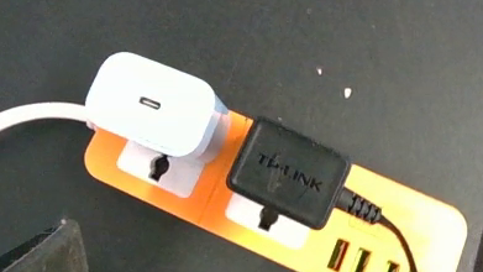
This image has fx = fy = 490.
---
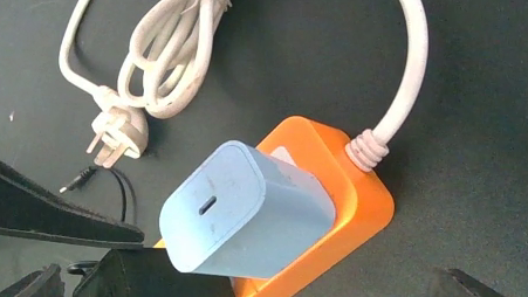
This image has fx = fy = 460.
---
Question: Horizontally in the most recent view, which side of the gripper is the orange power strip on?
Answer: right

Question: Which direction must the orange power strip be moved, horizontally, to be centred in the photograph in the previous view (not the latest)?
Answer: left

